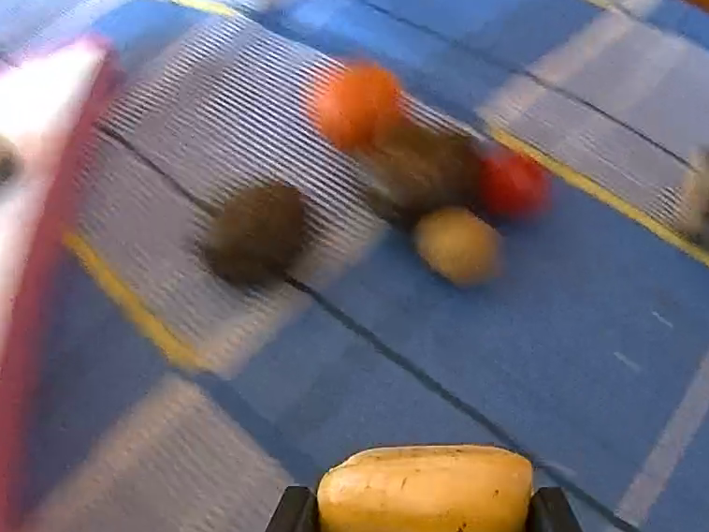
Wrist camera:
1. How about the small tan round fruit located at <457, 244>, does it exceed 0.056 m across?
No
2. For the log: distance between the small orange fruit located at <358, 100> and the red fruit located at <514, 184>? Give it in meters. No need to be exact.
The distance from the small orange fruit located at <358, 100> to the red fruit located at <514, 184> is 0.07 m.
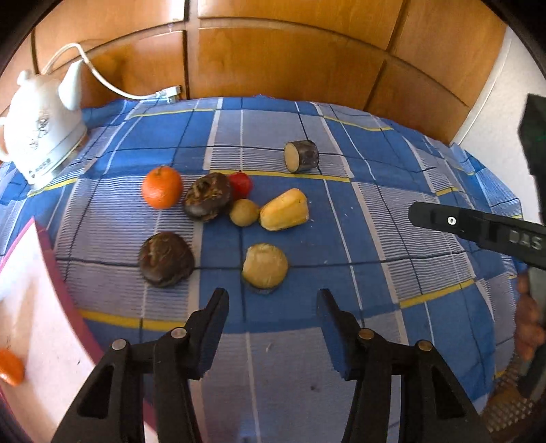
3. How about the small yellow fruit located at <245, 211>, does it exceed 0.011 m across?
Yes
4. For the log: distance between the small yellow fruit located at <245, 211> and the cloth located at <412, 283>? Give it in meters. No need to be exact.
The distance from the small yellow fruit located at <245, 211> to the cloth located at <412, 283> is 0.18 m.
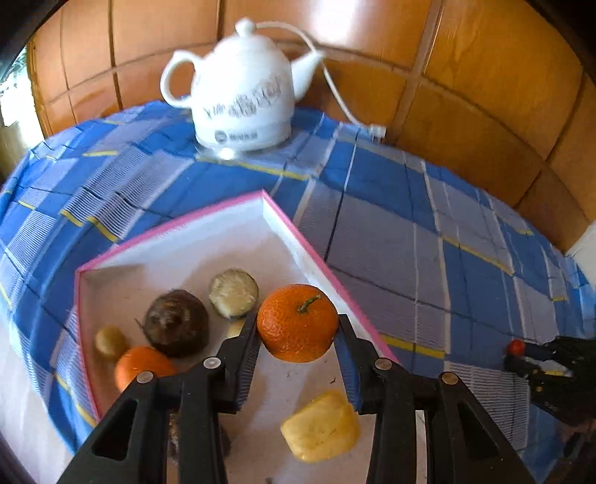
5. For the log: distance between the large orange located at <297, 318> and the white ceramic kettle located at <245, 89>? Give it in meters. No need to be exact.
The distance from the large orange located at <297, 318> to the white ceramic kettle located at <245, 89> is 0.26 m.
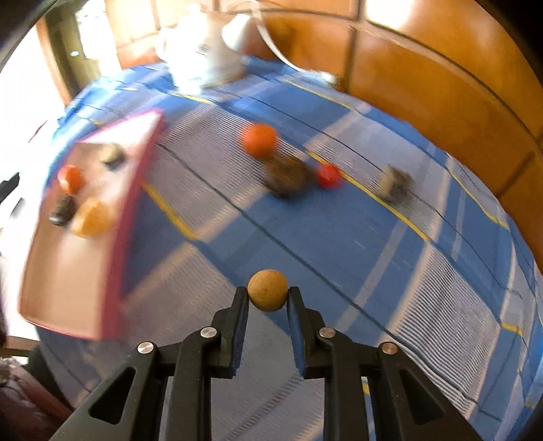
6. For the log: distance between the blue checked cloth located at <438, 274> and the red tomato located at <329, 175>? Give it in meters. No need to be exact.
The distance from the blue checked cloth located at <438, 274> to the red tomato located at <329, 175> is 0.15 m.
